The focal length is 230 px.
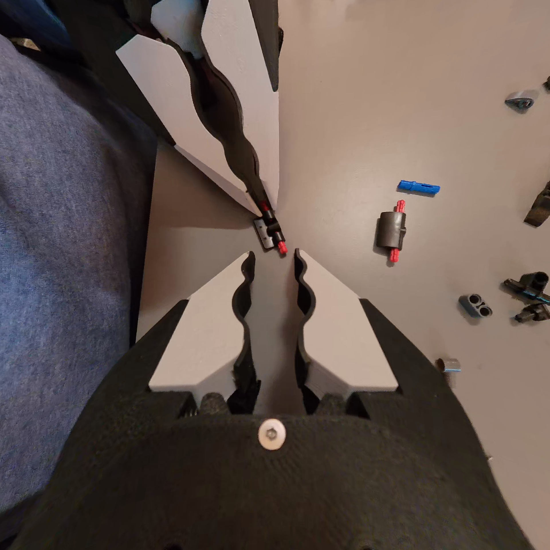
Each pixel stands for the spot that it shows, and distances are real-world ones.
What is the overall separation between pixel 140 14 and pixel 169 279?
5.22 inches

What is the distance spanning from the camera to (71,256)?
127 millimetres

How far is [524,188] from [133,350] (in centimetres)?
22.8

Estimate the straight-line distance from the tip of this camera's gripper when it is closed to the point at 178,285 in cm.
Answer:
7.3

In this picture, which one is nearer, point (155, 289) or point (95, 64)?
point (95, 64)

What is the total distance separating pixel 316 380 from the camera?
7.1 centimetres

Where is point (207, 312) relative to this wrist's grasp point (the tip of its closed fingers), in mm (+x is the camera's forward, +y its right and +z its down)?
(-66, -26, 29)

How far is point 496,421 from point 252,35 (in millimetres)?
228

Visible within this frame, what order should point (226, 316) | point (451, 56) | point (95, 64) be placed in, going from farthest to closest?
point (451, 56), point (95, 64), point (226, 316)

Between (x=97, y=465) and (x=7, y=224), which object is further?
(x=7, y=224)

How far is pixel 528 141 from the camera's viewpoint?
5.95 inches

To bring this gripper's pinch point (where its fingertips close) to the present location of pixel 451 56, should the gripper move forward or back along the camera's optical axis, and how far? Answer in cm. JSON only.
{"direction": "forward", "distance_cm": 1.9}

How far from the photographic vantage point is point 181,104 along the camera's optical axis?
116 millimetres

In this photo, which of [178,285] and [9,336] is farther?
[178,285]

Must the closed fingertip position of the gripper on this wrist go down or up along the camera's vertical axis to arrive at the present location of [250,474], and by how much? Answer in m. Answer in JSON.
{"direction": "down", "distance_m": 0.053}

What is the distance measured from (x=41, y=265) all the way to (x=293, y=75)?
0.706 ft

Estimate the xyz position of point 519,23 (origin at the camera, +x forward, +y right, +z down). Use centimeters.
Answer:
(16.9, 17.9, -18.5)

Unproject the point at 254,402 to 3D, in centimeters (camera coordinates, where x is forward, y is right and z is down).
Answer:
(14.0, -1.2, 7.7)

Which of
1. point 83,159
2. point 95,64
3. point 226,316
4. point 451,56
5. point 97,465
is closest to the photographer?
point 97,465

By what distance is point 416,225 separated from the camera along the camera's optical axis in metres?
0.15

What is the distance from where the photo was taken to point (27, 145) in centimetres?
12.5

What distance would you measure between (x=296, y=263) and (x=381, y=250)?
0.202 feet

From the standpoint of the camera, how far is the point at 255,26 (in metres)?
0.10

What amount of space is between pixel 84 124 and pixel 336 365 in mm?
211

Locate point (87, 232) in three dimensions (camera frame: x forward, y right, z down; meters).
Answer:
(0.136, -0.110, -0.025)

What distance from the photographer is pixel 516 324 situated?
13.1cm

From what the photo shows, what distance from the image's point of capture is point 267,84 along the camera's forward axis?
0.378 feet
